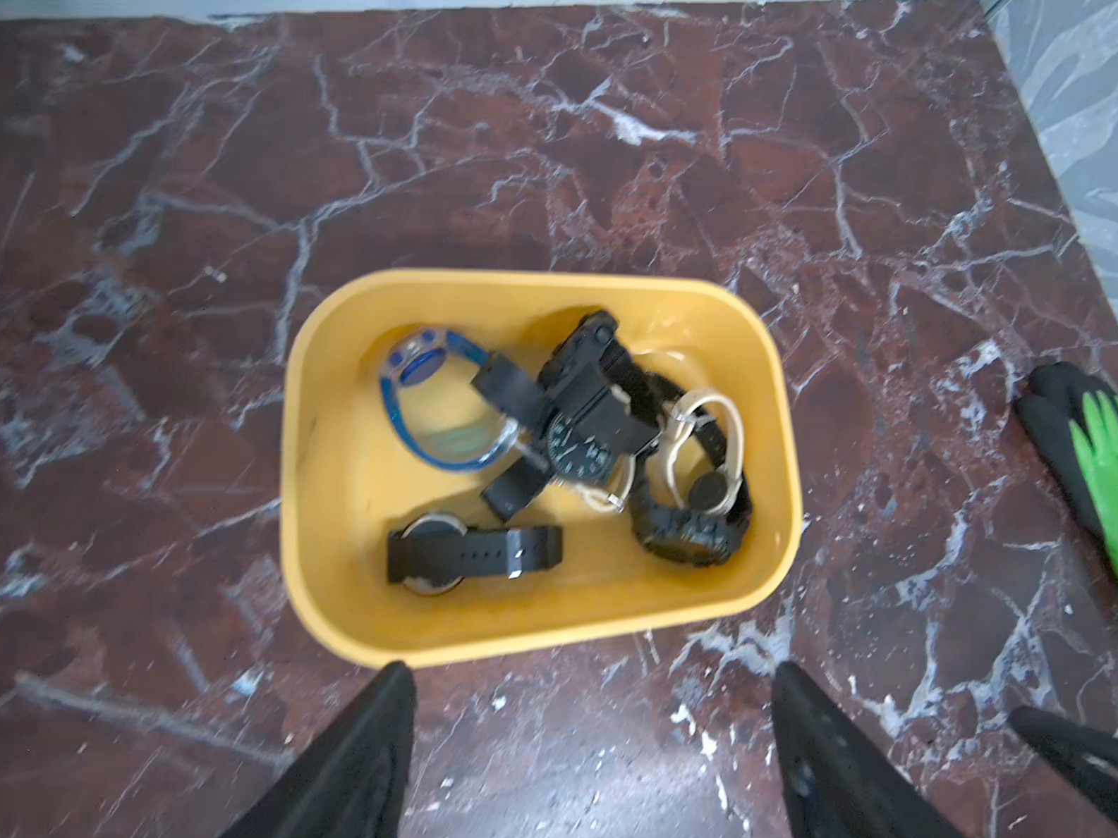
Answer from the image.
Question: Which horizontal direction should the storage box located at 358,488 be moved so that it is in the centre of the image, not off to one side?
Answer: right

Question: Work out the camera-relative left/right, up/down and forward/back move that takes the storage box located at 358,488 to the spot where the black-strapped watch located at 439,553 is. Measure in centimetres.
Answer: 4.8 right / 2.9 down / 1.4 back

